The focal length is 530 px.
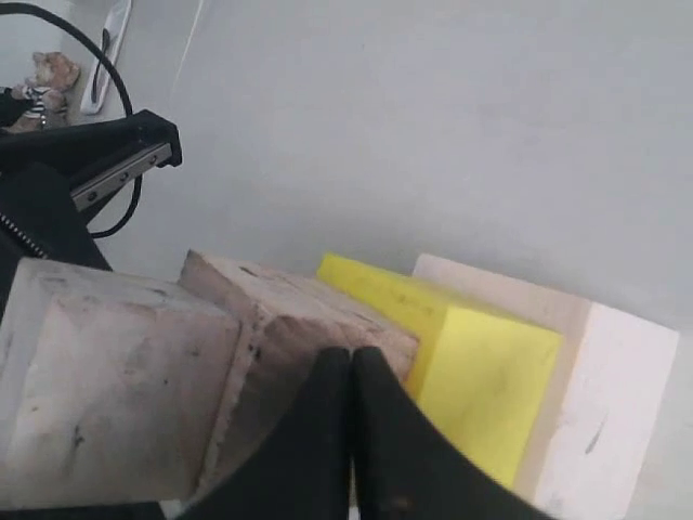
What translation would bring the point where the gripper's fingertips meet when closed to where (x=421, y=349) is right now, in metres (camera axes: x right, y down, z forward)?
(0.018, -0.005, 0.019)

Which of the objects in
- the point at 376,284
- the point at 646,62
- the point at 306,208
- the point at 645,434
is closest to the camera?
the point at 376,284

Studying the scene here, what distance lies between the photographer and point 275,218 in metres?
0.472

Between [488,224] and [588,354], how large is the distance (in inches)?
5.52

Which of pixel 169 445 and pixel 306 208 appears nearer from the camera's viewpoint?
pixel 169 445

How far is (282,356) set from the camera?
116mm

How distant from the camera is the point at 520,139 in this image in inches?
11.84

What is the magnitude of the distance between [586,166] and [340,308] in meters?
0.185

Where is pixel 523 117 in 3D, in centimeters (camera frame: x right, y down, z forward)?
(10.0, -6.8, 30.2)

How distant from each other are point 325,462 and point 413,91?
333 mm

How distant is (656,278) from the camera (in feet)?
0.765

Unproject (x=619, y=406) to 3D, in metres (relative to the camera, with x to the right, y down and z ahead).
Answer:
(0.098, 0.060, 0.191)

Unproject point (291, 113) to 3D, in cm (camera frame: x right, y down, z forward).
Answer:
(-4.9, -11.5, 49.3)

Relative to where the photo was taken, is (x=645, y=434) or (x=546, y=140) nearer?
(x=645, y=434)

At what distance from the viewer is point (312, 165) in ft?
1.470

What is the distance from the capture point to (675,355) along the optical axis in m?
0.221

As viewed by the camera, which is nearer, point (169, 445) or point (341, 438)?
point (341, 438)

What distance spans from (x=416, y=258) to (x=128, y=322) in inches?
9.88

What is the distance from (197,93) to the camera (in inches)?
26.83

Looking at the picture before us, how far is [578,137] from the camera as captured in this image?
275mm

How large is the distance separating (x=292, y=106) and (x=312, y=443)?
0.444 metres

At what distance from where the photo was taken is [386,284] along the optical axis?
0.157 metres

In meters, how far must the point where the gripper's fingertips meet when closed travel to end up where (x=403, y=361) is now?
0.022

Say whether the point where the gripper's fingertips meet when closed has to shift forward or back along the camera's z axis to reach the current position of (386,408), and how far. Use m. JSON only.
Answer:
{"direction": "back", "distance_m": 0.031}

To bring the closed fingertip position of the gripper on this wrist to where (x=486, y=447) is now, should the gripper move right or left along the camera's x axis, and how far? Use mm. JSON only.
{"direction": "right", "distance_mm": 40}

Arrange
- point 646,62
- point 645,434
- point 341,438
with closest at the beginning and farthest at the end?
point 341,438, point 645,434, point 646,62

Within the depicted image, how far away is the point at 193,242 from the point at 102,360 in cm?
50.5
